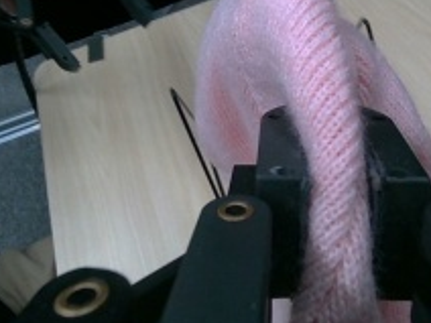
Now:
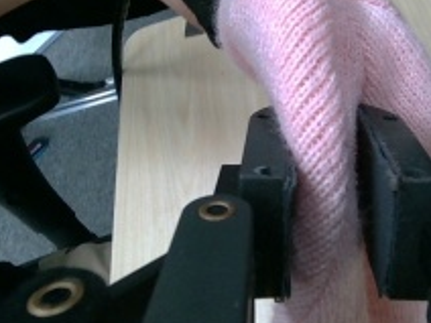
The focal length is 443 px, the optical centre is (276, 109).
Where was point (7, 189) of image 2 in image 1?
out of view
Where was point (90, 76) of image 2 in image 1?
out of view
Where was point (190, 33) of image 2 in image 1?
[93, 58]
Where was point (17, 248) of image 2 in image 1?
out of view
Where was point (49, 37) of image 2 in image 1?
out of view
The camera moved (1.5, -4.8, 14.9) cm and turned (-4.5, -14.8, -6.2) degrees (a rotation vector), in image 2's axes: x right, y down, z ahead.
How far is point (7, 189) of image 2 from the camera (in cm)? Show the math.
In image 1: out of view, so can't triangulate
Depth ≈ 51.6 cm
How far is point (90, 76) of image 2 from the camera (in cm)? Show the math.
In image 1: out of view, so can't triangulate
Depth ≈ 149.5 cm
